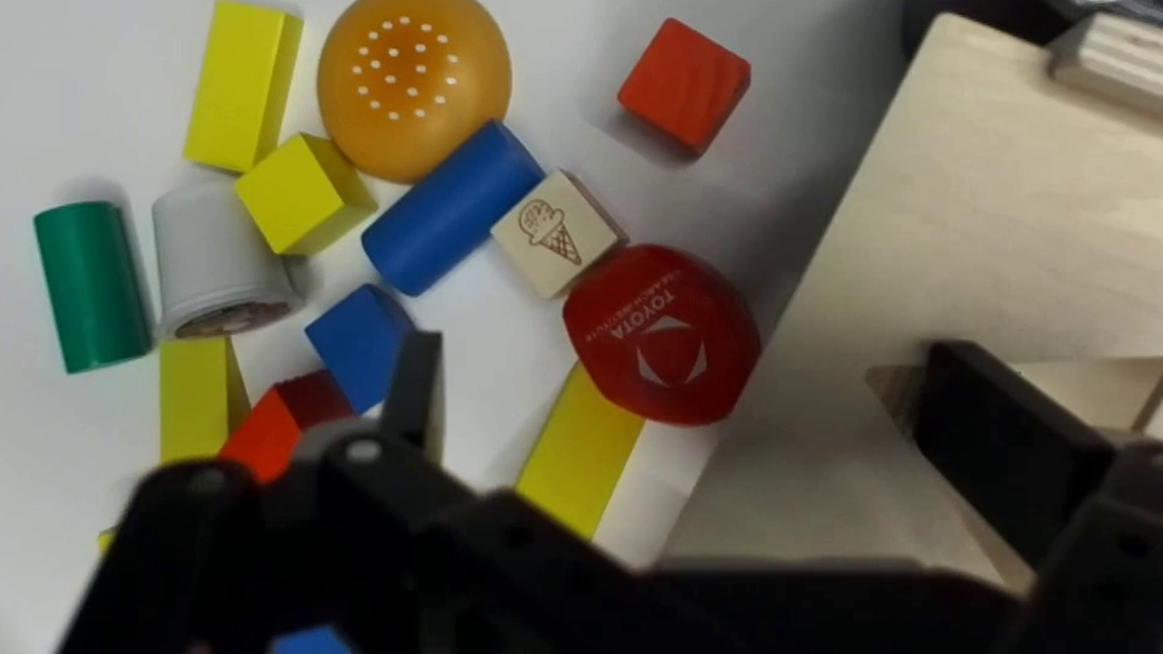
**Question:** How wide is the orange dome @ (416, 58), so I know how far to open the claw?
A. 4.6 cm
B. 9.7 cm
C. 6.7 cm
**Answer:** C. 6.7 cm

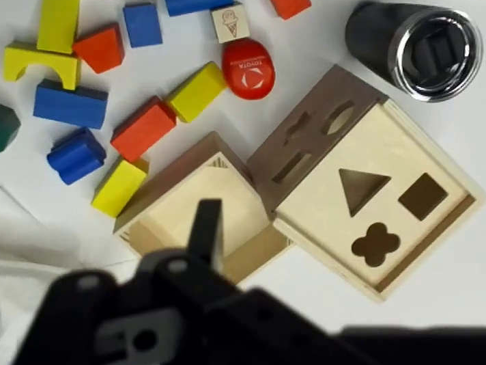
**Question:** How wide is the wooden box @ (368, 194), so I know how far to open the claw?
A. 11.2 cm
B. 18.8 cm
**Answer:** B. 18.8 cm

